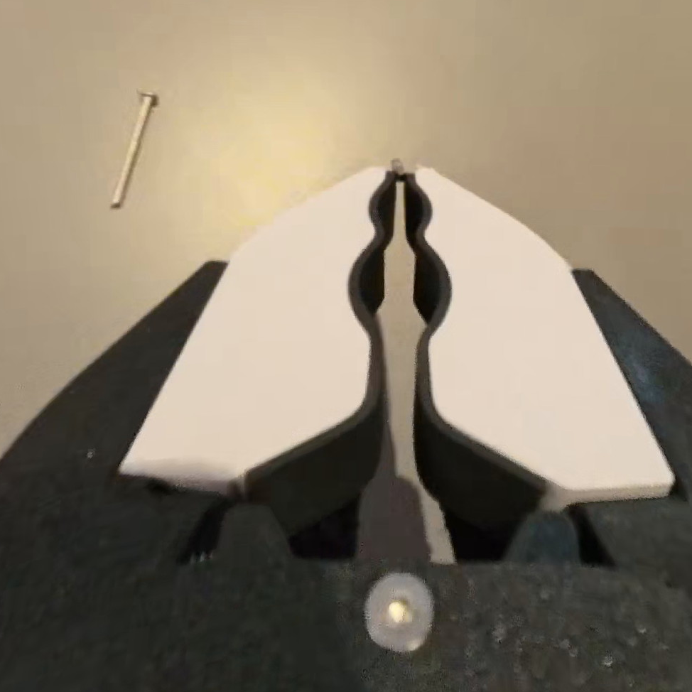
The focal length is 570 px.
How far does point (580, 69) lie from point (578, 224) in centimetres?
6.6

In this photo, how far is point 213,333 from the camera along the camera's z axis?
0.085m

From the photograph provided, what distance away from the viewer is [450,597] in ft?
0.184

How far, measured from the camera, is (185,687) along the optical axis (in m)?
0.053

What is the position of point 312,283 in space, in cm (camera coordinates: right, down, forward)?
(-0.5, -1.1, 9.2)

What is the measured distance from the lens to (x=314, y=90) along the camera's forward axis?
18.3 cm

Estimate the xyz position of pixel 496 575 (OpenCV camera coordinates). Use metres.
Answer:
(0.014, 0.020, 0.057)

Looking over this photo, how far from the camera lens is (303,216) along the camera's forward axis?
0.105m

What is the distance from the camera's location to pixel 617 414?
72 mm

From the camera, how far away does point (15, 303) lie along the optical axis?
0.544ft

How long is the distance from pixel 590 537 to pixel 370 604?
0.024 metres

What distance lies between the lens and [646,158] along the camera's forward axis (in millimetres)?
215

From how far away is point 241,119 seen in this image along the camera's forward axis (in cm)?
17.8

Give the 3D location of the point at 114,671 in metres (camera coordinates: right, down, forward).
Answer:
(-0.018, 0.024, 0.055)
